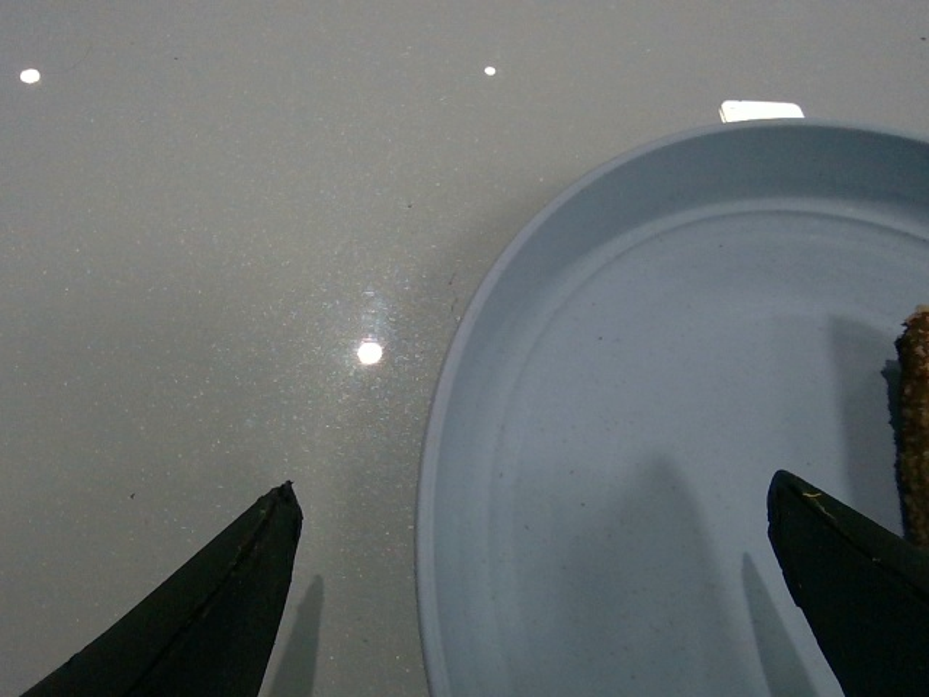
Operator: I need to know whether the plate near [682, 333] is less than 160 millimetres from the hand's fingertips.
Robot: yes
